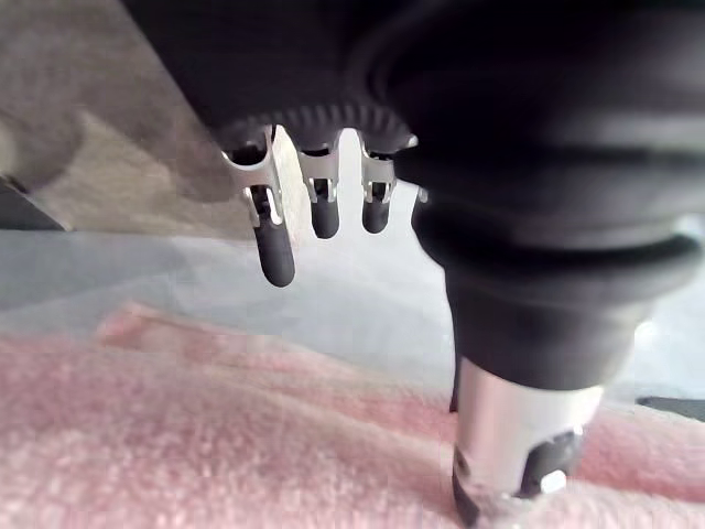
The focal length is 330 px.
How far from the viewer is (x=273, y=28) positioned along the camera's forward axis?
0.065 meters

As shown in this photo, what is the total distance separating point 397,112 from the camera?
0.072 meters

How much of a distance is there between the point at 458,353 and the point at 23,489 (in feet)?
0.445

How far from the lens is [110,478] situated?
104mm

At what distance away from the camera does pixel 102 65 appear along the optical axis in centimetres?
11.5

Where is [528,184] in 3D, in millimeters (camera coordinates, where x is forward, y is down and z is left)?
(53, -15, -26)

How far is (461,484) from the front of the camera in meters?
0.091

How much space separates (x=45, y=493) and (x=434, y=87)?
15.3 cm

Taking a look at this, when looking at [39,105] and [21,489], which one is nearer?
[21,489]

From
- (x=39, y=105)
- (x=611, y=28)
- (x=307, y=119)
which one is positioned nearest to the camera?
(x=611, y=28)

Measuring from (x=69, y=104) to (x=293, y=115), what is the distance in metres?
0.107

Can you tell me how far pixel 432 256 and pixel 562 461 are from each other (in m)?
0.054

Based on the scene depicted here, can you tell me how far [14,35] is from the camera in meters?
0.105

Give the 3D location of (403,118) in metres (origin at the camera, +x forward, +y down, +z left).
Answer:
(0.069, -0.033, -0.009)

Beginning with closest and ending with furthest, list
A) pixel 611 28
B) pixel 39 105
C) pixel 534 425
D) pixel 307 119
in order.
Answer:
pixel 611 28 < pixel 534 425 < pixel 307 119 < pixel 39 105

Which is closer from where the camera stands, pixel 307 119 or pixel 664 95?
pixel 664 95

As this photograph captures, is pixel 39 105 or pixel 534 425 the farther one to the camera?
pixel 39 105

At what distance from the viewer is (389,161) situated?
5.06 inches

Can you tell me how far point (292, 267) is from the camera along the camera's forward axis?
14.3 centimetres

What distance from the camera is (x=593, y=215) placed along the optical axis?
52mm

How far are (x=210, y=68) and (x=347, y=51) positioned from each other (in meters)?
0.033

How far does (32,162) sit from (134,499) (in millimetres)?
164

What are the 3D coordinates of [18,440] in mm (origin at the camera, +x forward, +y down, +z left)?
(108, 53, 112)
